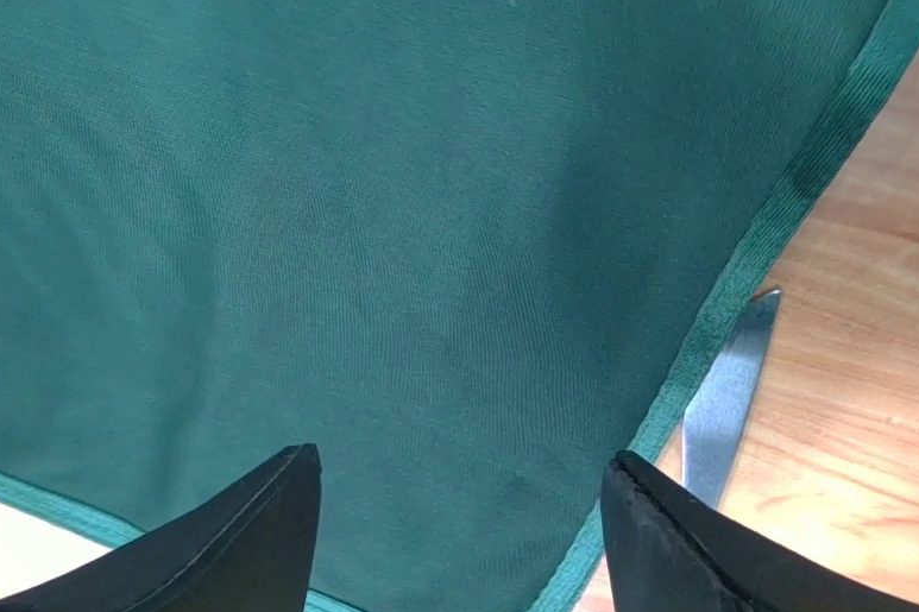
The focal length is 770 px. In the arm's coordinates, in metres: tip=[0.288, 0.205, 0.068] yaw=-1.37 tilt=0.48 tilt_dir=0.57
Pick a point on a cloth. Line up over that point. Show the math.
Cloth: at (175, 210)
Going straight down, the gripper lands at: (497, 355)
Gap right in the image ≈ -0.084 m
Gap up in the image ≈ 0.034 m
Image right, in the arm's axes = (cos(yaw), sin(yaw)) = (cos(-1.37), sin(-1.37)) = (0.199, -0.980)
Image up, in the arm's axes = (-sin(yaw), cos(yaw)) = (0.980, 0.199)
Move = gap right · image right + gap up · image up = -0.084 · (0.199, -0.980) + 0.034 · (0.980, 0.199) = (0.017, 0.089) m
Target = tip + move = (0.288, 0.205) + (0.017, 0.089) = (0.305, 0.294) m
Distance to move = √(0.017² + 0.089²) = 0.091 m
Already lined up (within 0.02 m)? 0.091 ≥ 0.02, so no
